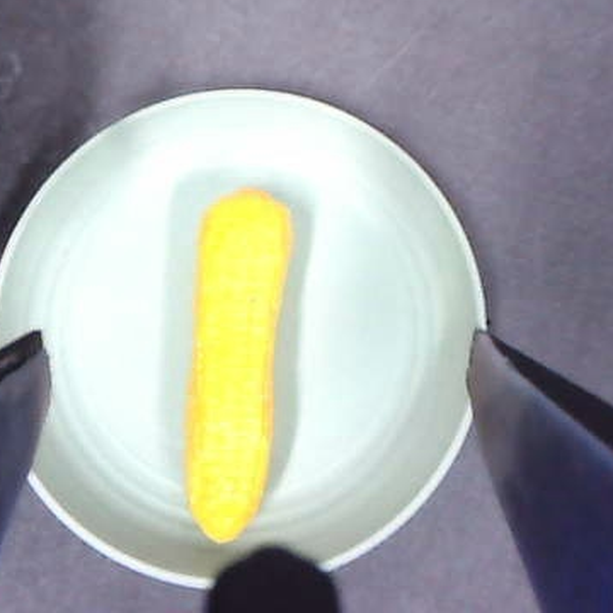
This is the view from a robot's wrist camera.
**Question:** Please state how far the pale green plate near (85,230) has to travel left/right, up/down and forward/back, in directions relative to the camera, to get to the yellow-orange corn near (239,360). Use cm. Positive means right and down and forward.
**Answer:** [6.8, 4.7, -4.6]

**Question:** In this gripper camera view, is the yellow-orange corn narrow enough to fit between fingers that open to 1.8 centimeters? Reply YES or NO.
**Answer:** NO

